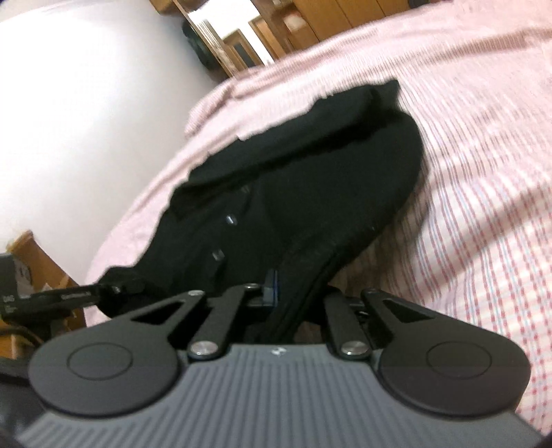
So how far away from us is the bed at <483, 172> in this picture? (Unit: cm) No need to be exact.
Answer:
15 cm
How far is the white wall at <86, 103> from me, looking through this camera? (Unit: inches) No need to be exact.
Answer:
64 in
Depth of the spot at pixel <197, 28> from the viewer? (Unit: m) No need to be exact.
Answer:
2.38 m
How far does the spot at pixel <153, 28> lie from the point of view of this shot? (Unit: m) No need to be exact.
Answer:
2.26 m
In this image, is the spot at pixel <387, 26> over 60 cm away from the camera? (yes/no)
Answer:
yes
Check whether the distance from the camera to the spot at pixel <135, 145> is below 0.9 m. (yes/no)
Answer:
no
